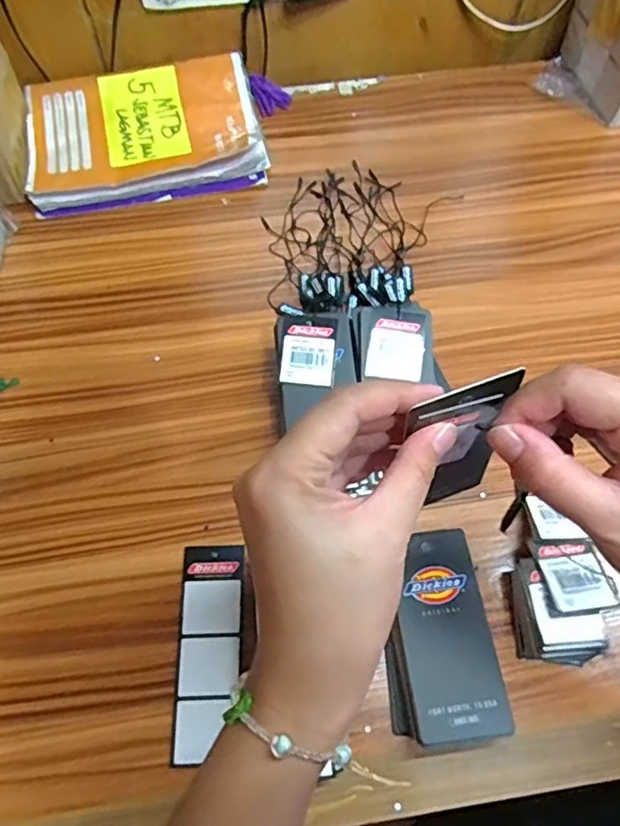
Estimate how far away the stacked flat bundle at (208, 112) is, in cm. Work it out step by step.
Endpoints: (28, 156), (258, 118)
Physical span ≈ 21.1 cm
Span in pixels = √((258 − 28)² + (156 − 118)²) = 233 px
Focal length ≈ 600 px
Distance = focal length × physical span / span in pixels = 600 × 21.1 / 233 = 54.3 cm
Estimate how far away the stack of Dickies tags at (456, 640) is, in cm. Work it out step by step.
Endpoints: (415, 533), (467, 745)
Physical span ≈ 12.5 cm
Span in pixels = √((467 − 415)² + (745 − 533)²) = 218 px
Distance = focal length × physical span / span in pixels = 600 × 12.5 / 218 = 34.4 cm
